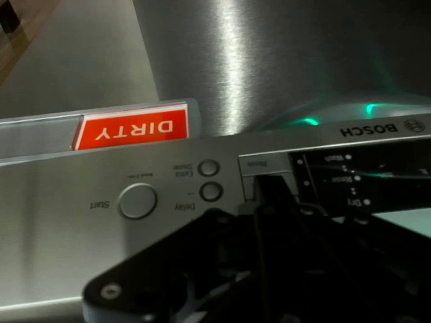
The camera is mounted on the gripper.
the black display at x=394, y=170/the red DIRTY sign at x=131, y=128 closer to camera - The black display
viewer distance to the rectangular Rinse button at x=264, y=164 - 19 cm
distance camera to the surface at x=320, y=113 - 25 cm
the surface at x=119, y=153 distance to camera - 21 cm
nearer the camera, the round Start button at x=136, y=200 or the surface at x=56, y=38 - The round Start button at x=136, y=200
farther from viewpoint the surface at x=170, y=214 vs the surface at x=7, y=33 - The surface at x=7, y=33
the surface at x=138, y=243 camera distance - 17 cm
